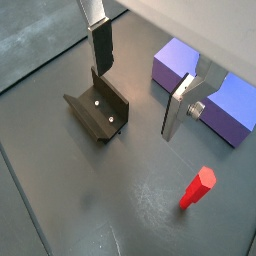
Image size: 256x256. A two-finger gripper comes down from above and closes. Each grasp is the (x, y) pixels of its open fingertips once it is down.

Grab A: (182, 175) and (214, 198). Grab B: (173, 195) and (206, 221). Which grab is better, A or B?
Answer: A

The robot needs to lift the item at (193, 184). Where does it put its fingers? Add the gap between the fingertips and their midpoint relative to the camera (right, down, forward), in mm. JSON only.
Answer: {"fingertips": [[187, 171], [210, 204]], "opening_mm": 43, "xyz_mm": [105, 64, 222]}

